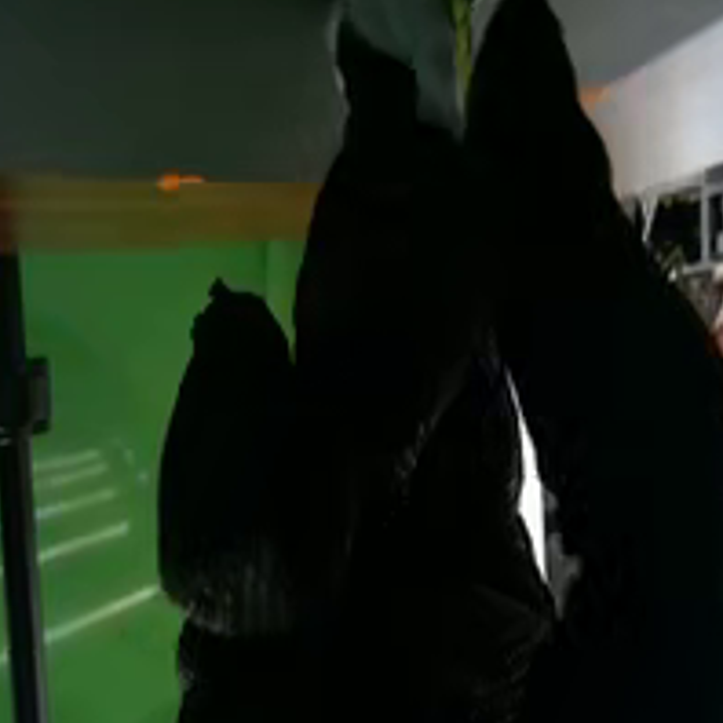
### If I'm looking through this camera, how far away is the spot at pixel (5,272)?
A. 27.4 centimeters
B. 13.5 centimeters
A

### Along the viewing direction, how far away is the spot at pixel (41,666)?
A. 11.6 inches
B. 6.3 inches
A

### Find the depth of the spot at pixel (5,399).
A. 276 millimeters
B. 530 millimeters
A

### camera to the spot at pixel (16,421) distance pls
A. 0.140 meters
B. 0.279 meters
B

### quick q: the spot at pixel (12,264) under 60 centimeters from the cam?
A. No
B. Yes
B

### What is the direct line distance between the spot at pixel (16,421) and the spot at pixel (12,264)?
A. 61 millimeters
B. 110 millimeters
A

